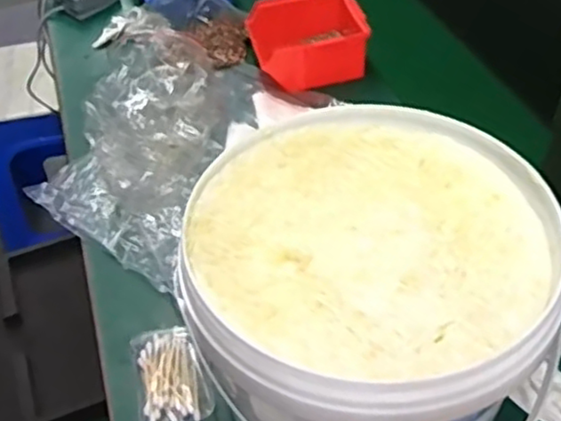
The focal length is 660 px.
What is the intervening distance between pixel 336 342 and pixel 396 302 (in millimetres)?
43

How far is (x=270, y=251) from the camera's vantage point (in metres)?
0.425

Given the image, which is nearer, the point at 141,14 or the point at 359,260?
the point at 359,260

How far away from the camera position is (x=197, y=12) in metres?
0.831

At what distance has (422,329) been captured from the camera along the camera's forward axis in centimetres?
37.2

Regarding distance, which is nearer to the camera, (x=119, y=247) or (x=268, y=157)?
(x=268, y=157)

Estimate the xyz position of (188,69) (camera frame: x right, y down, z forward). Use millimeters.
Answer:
(-106, -163, 770)

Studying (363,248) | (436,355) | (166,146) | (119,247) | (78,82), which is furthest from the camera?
(78,82)

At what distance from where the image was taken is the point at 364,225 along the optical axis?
42.3 cm

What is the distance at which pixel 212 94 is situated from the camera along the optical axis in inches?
31.03

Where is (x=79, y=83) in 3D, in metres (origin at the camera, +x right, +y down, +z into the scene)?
(-0.276, -0.173, 0.902)

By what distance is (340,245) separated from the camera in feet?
1.339

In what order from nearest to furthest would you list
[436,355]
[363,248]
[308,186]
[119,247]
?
[436,355] → [363,248] → [308,186] → [119,247]

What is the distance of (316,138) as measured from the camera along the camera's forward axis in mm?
483

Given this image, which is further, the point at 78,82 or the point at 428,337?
the point at 78,82

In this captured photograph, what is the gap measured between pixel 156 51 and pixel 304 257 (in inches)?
17.80

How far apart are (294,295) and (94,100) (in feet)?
1.386

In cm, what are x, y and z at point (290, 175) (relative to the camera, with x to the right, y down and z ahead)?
(0.7, -2.4, 46.6)

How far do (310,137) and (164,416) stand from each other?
24.9 cm

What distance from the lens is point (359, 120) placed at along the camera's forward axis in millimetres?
489

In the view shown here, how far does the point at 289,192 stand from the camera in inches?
18.08

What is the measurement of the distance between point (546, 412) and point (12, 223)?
1324 mm

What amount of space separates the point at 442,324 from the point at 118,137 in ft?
1.502
